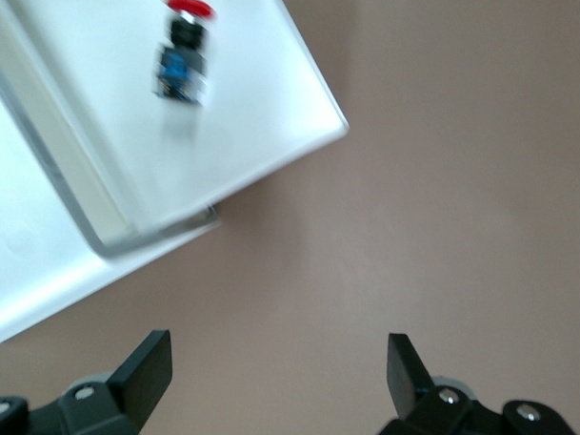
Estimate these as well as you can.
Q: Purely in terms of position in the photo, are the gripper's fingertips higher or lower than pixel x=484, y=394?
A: Higher.
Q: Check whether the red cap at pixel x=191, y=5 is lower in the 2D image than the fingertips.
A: No.
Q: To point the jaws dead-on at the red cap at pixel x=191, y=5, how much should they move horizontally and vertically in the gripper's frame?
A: 0.09 m to the left, then 0.22 m up.
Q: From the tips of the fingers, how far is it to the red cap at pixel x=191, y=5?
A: Roughly 0.30 m.
